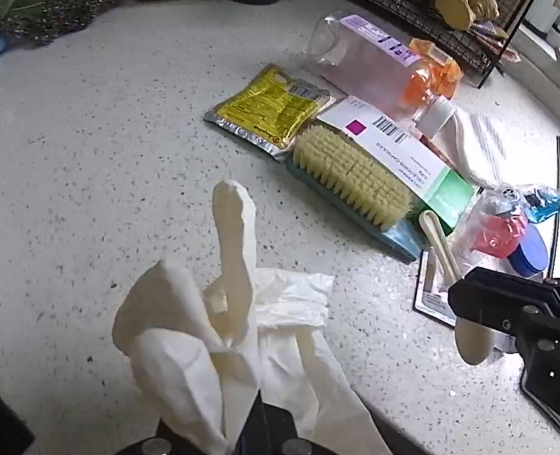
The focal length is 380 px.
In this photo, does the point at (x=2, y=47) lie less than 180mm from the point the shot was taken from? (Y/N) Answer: N.
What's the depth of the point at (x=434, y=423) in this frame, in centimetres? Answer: About 20.3cm.
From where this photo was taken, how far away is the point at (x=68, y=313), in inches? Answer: 7.3in, roughly.
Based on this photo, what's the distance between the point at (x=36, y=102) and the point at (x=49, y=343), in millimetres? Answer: I get 207mm.
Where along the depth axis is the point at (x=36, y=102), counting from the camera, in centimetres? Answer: 25.4cm.
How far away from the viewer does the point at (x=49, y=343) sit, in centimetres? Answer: Close to 17.3cm.
